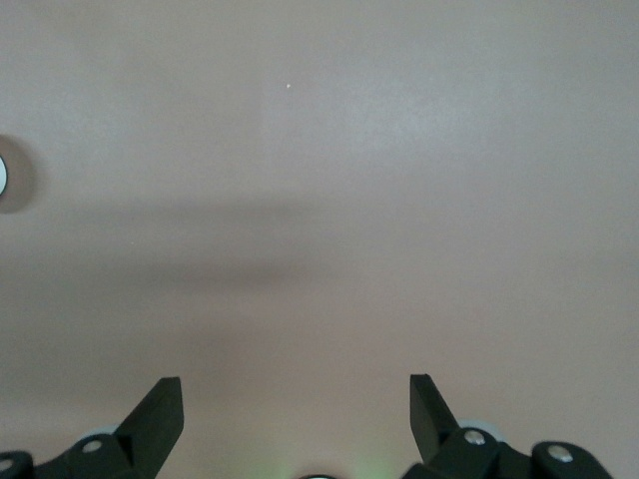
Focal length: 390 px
**Find the distance between the spot at <23, 384> and the camera.
(A) 106.9 centimetres
(B) 67.1 centimetres**
B

**In this picture, how far from the camera is the spot at <191, 459>?
(A) 46.5 centimetres
(B) 158.3 centimetres
(C) 105.2 centimetres
(D) 70.0 centimetres**
D

**Could you estimate how far the spot at <158, 194> is from the camera?
(A) 126.4 centimetres
(B) 59.6 centimetres**
B

**Is the spot at <20, 235> less than 40 centimetres from the camera?
(A) No
(B) Yes**
A

